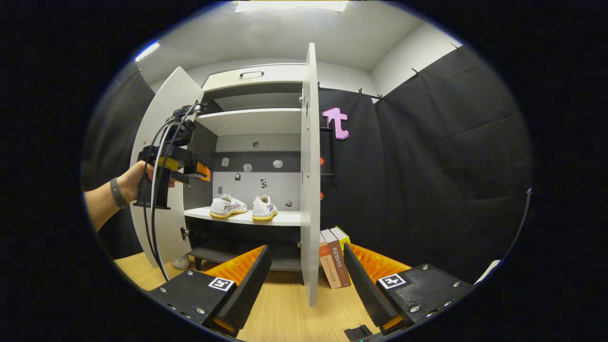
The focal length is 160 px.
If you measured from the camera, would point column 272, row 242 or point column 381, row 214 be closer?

point column 272, row 242

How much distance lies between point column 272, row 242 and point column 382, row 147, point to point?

approx. 39.3 inches

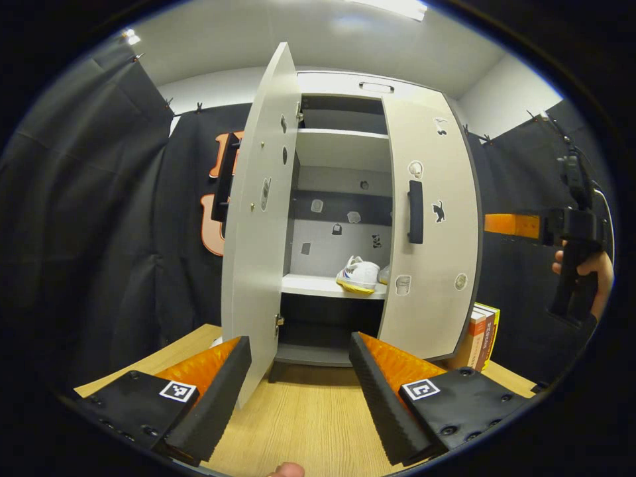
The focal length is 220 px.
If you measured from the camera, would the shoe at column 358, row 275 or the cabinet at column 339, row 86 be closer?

the shoe

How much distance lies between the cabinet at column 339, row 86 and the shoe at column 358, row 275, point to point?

approx. 25.2 inches

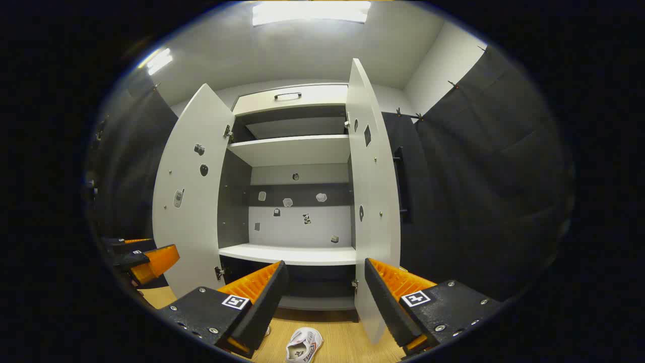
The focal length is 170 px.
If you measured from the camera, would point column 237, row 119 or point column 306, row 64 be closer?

point column 237, row 119

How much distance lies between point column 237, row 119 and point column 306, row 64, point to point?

approx. 64.2 inches

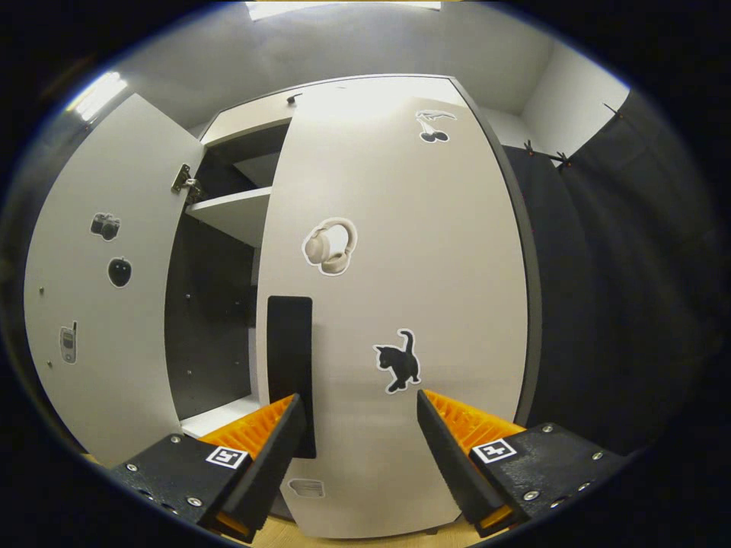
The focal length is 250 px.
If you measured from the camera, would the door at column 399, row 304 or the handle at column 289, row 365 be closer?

the handle

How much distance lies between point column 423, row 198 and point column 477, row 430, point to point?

approx. 9.0 inches

